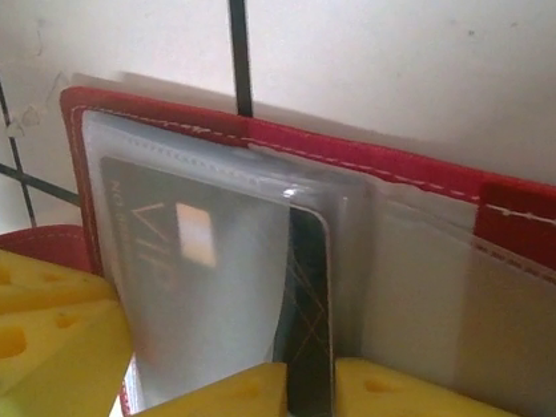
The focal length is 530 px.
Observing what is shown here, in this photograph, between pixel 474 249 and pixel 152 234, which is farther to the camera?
pixel 152 234

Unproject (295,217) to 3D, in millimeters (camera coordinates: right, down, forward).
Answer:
(3, 1, 81)

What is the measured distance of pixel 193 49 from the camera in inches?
3.74

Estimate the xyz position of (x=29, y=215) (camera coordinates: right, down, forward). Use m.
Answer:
(-0.080, 0.002, 0.172)

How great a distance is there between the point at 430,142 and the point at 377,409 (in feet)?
0.121

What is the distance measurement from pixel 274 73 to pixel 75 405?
78mm

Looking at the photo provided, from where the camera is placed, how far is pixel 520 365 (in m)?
0.070

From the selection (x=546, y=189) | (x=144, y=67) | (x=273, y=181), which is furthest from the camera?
(x=144, y=67)

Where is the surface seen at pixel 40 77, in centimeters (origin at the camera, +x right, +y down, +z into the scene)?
(-6.1, -3.4, 13.6)

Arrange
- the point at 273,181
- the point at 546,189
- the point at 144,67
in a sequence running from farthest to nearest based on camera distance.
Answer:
the point at 144,67 → the point at 273,181 → the point at 546,189

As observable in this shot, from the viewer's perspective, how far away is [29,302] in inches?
4.80

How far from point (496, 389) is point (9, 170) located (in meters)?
0.157

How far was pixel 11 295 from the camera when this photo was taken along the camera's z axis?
0.395 ft

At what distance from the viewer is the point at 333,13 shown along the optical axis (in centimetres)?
7.4

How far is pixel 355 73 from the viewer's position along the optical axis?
75 millimetres

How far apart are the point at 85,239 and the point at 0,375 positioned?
4.7 cm

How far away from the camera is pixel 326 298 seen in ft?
0.275

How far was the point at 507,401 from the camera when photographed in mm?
73

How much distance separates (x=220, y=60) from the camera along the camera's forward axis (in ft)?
0.301

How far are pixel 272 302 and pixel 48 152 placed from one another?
9.0 cm

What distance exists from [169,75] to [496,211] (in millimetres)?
66

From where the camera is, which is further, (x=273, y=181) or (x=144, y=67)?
(x=144, y=67)

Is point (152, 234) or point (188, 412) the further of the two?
point (152, 234)
